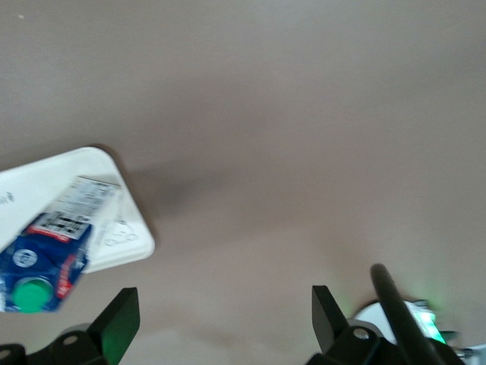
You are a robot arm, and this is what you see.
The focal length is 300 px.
Q1. Does the hand have to go higher or lower in its camera image to point at the green cap? Reply in plain English.
A1. As shown by the wrist cam, the gripper reaches the green cap in aim by moving down.

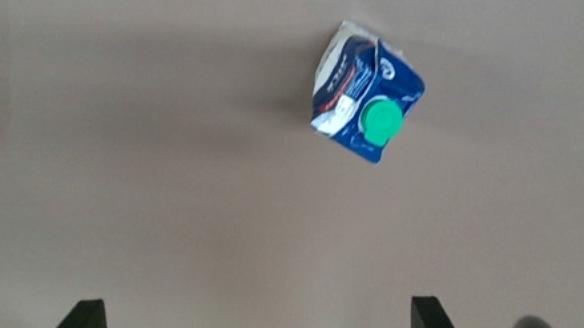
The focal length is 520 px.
Q2. Does the hand have to go higher or lower in its camera image to point at the green cap? Reply in plain English.
A2. As shown by the wrist cam, the gripper reaches the green cap in aim by moving up.

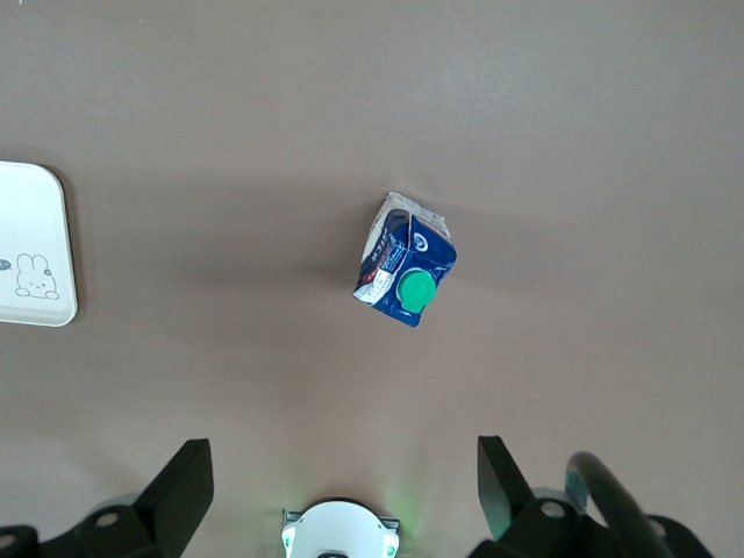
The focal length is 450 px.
Q3. Does the hand have to go higher or lower in its camera image to point at the green cap @ <416, 287>? Reply in plain English.
A3. As shown by the wrist cam, the gripper reaches the green cap @ <416, 287> in aim by moving up.

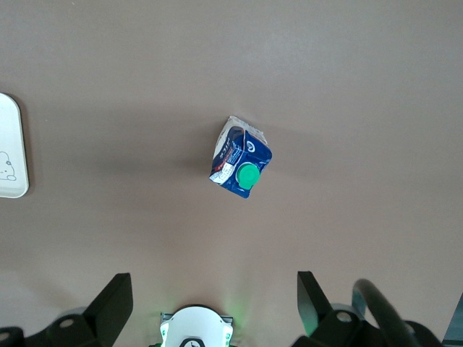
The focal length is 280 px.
Q4. Does the hand have to go higher or lower in its camera image to point at the green cap? Reply in plain English.
A4. As shown by the wrist cam, the gripper reaches the green cap in aim by moving up.

